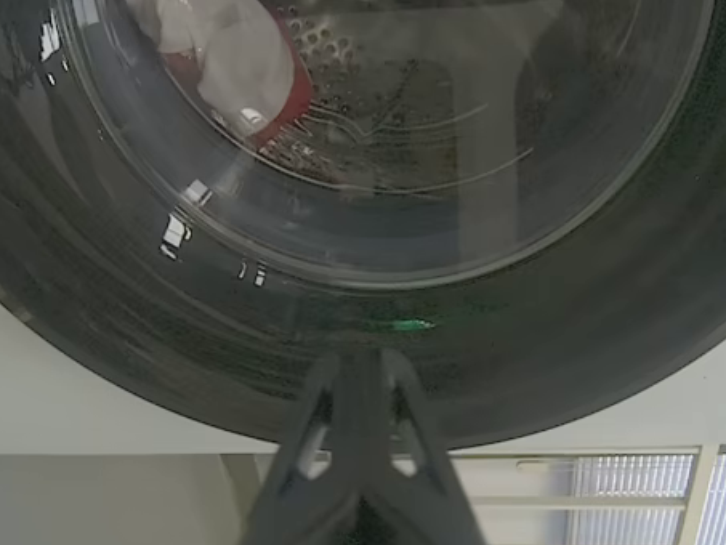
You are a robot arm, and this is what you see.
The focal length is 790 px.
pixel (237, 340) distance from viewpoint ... 45 centimetres
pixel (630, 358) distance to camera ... 42 centimetres
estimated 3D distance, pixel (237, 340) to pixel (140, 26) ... 18 centimetres
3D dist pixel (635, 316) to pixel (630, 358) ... 2 centimetres
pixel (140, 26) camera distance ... 41 centimetres
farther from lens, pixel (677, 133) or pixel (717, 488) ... pixel (717, 488)
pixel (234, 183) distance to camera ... 46 centimetres
